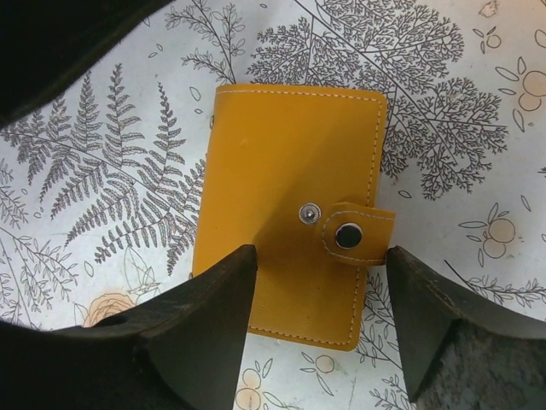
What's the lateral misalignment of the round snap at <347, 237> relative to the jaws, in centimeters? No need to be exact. Probably 1 centimeter to the right.
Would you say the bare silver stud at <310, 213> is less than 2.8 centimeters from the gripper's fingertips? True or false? true
